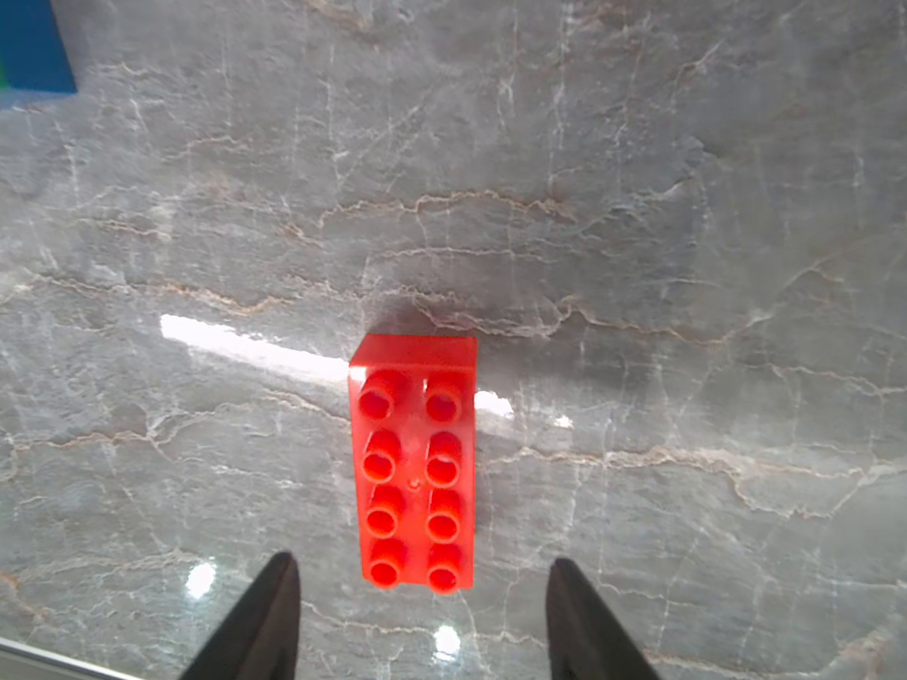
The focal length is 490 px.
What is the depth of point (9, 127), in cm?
13.2
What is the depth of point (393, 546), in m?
0.133
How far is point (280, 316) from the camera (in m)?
0.139
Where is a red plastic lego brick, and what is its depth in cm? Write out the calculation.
Position in the image: (413, 377)
Opposite edges: (409, 583), (413, 336)
Apparent size = √((413 - 409)² + (583 - 336)²) = 247 px
Actual size ≈ 6.5 cm
Distance from the camera = focal length · actual size / apparent size = 490 · 6.5 / 247 = 12.9 cm
